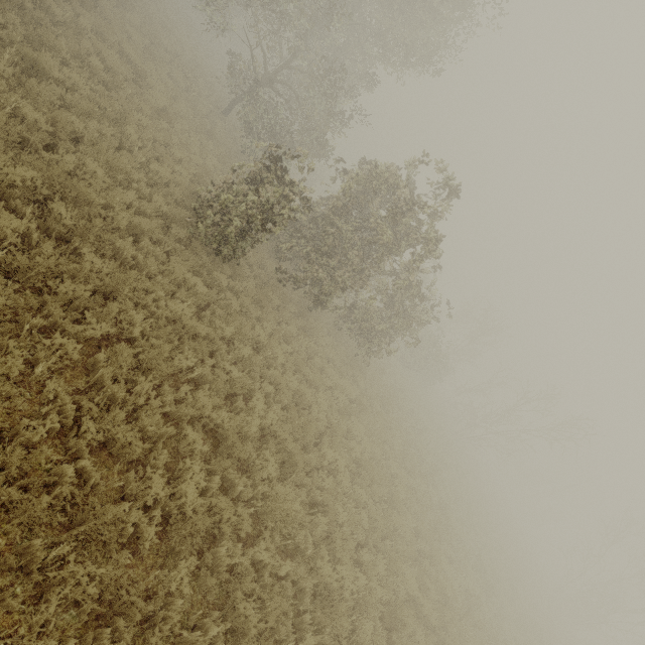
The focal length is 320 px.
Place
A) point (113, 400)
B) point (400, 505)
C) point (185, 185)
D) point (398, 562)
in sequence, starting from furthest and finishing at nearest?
point (400, 505), point (185, 185), point (398, 562), point (113, 400)

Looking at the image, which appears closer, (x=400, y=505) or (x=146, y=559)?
(x=146, y=559)

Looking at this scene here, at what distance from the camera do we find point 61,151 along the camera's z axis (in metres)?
6.58

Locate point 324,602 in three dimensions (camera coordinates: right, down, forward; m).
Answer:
(0.03, 5.62, 6.48)

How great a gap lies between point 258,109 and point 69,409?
18256mm

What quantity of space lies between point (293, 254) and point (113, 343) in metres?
9.95

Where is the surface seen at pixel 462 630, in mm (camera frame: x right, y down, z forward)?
(4602, 10151, 10633)

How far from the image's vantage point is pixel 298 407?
993 centimetres

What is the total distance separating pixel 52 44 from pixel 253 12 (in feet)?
45.9

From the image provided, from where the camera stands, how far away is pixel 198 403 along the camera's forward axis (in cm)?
629

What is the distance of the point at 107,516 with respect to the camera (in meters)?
3.81

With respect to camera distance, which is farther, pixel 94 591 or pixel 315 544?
pixel 315 544

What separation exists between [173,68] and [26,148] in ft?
52.1

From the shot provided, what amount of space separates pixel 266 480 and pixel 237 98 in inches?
879

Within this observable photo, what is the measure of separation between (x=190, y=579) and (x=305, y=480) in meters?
3.78

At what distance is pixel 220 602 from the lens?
4977mm

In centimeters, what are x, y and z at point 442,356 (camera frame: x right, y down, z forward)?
(1054, 295, 2822)

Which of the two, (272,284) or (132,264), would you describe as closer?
(132,264)

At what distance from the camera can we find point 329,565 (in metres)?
6.73

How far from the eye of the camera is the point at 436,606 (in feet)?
33.4

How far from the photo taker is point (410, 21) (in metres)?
16.7

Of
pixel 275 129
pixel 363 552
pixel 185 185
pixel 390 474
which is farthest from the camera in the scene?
pixel 275 129

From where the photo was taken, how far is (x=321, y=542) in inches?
288
